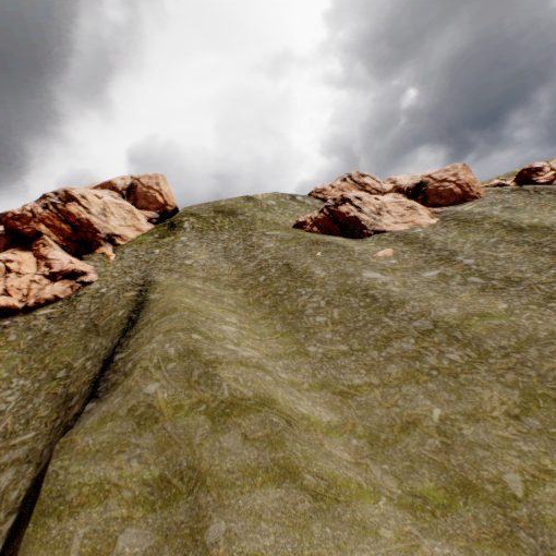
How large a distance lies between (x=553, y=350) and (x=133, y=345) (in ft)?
81.3

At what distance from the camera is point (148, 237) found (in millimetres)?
52444

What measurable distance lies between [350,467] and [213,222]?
147 feet

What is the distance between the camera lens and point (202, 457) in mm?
13953

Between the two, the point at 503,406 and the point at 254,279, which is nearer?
the point at 503,406

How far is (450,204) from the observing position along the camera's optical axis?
45.4 meters

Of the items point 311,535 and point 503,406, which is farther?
point 503,406

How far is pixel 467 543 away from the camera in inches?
481

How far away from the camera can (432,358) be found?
20973mm

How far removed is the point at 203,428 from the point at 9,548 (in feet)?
23.9

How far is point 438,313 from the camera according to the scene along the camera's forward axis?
24.5m

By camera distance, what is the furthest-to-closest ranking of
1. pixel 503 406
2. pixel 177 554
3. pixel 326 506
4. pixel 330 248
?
pixel 330 248
pixel 503 406
pixel 326 506
pixel 177 554

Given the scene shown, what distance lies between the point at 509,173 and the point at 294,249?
52780 millimetres

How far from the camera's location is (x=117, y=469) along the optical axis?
13.7m

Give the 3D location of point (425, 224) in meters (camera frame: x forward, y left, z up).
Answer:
(41.34, -17.44, 6.49)

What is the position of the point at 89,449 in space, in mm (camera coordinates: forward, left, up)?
(14535, 7711, -6982)

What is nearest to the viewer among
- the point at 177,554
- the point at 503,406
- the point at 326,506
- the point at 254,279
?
the point at 177,554

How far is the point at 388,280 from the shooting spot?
30.1 m

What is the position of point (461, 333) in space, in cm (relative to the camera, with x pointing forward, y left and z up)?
(2228, -1147, -338)

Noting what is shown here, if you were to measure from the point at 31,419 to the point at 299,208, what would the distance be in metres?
49.5

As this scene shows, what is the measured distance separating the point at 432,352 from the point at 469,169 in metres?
36.4

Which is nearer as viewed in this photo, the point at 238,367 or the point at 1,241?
the point at 238,367

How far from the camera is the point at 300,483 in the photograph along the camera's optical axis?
13196 millimetres
